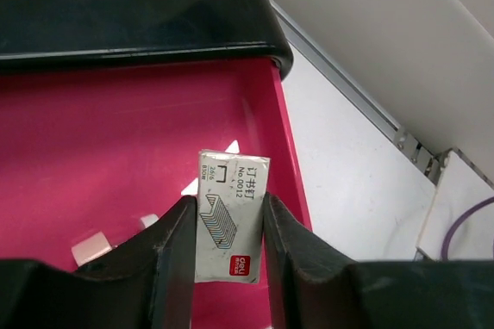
Left of the end effector or right of it, where's the black box located at <114, 4>?
Answer: left
